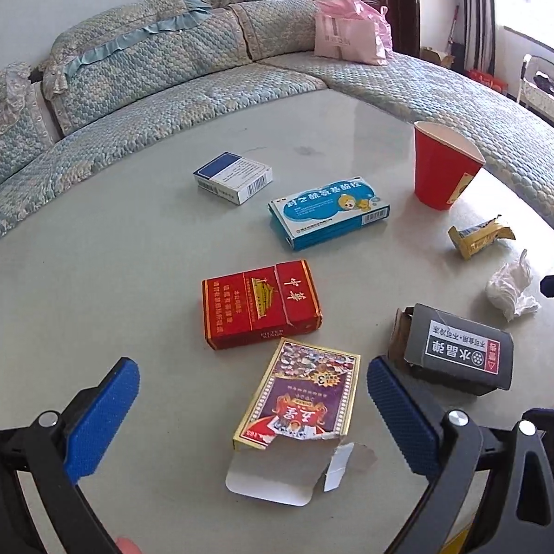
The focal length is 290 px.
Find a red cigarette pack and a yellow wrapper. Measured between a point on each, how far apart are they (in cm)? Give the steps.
Red cigarette pack: pixel (272, 302), depth ~ 21.7 cm
Yellow wrapper: pixel (479, 237), depth ~ 21.5 cm
Gap across the image ~ 21.8 cm
Depth gap = 21.7 - 21.5 = 0.2 cm
Straight-line distance = sqrt(gap across the image**2 + depth gap**2) = sqrt(21.8**2 + 0.2**2) = 21.8 cm
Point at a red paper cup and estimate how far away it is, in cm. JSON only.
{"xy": [447, 161], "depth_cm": 22.5}
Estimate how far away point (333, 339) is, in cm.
21.5
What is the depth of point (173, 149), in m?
0.453
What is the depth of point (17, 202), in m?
0.642
